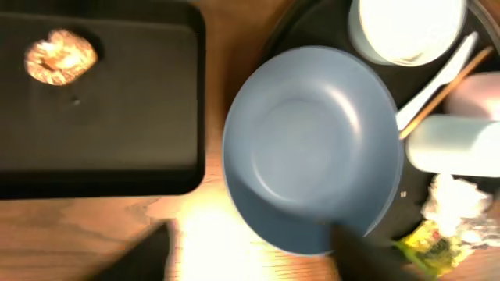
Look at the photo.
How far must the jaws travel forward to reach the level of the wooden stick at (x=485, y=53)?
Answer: About 27.4 centimeters.
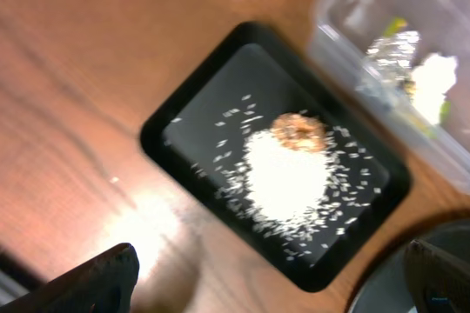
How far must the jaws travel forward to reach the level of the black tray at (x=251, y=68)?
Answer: About 27.7 centimeters.
